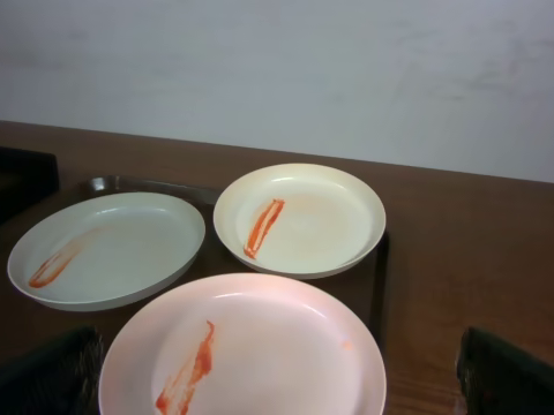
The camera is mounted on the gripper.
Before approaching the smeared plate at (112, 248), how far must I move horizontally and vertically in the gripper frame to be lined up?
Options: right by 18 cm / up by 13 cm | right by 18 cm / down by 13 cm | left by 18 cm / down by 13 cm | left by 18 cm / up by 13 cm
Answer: left by 18 cm / down by 13 cm
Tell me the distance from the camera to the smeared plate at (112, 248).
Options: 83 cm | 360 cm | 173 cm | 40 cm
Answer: 40 cm
